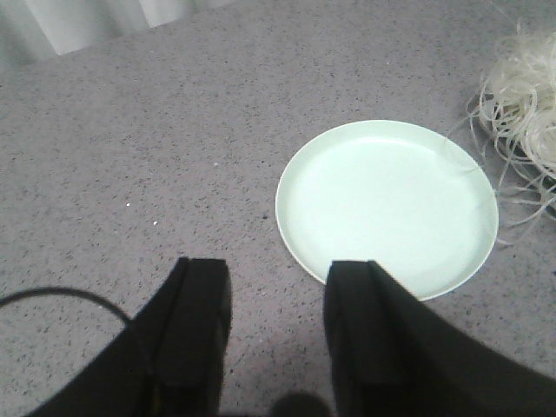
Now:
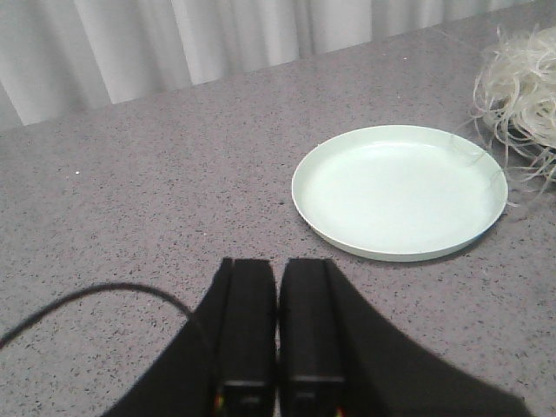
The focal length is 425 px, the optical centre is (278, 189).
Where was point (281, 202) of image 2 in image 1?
[265, 216]
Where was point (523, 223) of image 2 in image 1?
[508, 252]
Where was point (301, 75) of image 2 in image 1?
[277, 19]
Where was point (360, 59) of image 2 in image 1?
out of view
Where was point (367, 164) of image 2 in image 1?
[353, 166]
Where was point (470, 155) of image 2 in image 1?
[462, 165]
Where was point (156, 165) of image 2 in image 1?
[123, 156]
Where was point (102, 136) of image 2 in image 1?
[53, 109]
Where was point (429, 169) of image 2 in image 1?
[418, 177]
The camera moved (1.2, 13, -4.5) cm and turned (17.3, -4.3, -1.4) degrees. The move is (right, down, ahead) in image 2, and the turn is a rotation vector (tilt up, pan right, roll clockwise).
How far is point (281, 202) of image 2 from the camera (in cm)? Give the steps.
In image 1: (265, 216)
Lens distortion: small
Without the rotation = (265, 216) rotated by (-17.3, 4.3, 1.4) degrees = (295, 352)
Disparity in y = 352 − 202 = 150 px
Pixels from centre = 352 − 189 = 163 px
Depth = (focal length × move down − pixels from centre × move ahead) / disparity = (425 × 13 − 163 × (-4.5)) / 150 = (5525 − (-733.5)) / 150 = 6258.5 / 150 = 41.7 cm
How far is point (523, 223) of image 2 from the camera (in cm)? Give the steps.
In image 1: (508, 252)
Lens distortion: small
Without the rotation = (508, 252) rotated by (-17.3, 4.3, 1.4) degrees = (575, 408)
Disparity in y = 408 − 223 = 185 px
Pixels from centre = 408 − 189 = 219 px
Depth = (focal length × move down − pixels from centre × move ahead) / disparity = (425 × 13 − 219 × (-4.5)) / 185 = (5525 − (-985.5)) / 185 = 6510.5 / 185 = 35.2 cm
